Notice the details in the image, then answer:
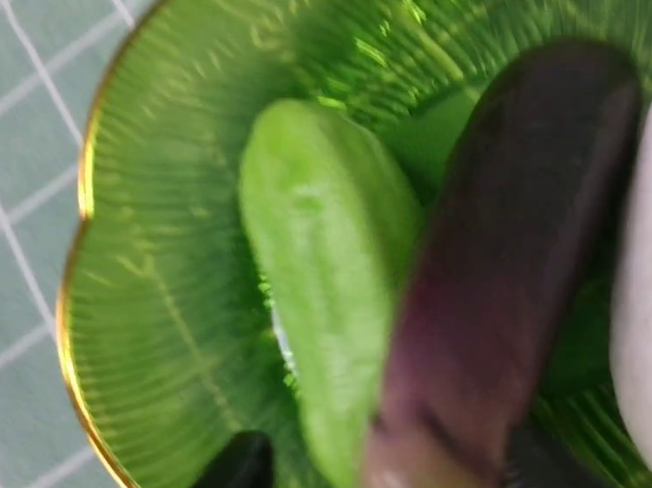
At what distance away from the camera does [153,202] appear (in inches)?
9.72

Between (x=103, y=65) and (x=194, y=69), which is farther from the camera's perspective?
(x=103, y=65)

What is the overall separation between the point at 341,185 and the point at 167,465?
0.279 feet

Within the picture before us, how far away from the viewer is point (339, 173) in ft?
0.659

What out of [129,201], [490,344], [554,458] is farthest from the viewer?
[129,201]

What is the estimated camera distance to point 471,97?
0.797 ft

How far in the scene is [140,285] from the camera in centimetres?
23.6

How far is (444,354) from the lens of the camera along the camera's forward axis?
0.160 metres

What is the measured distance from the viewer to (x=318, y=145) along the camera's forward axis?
207mm

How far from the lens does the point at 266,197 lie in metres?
0.210

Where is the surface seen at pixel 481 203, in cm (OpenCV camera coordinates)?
(3.5, -0.9, 17.5)

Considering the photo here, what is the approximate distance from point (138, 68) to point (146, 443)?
0.388 ft

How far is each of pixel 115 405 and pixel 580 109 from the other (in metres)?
0.139

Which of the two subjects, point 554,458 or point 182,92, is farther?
point 182,92

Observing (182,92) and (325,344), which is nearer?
(325,344)

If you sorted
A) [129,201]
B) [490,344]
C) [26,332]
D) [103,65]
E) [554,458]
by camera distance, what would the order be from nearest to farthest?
[554,458] < [490,344] < [129,201] < [26,332] < [103,65]

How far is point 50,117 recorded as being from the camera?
306 millimetres

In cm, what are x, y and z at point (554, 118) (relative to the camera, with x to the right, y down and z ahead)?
(5.2, -2.9, 18.0)

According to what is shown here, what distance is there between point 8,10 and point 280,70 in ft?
0.465

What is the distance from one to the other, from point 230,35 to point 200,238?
0.220ft

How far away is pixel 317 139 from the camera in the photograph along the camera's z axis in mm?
208

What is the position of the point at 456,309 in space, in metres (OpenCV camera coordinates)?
(0.027, 0.014, 0.164)

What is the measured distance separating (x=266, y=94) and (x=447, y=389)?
13.9 centimetres
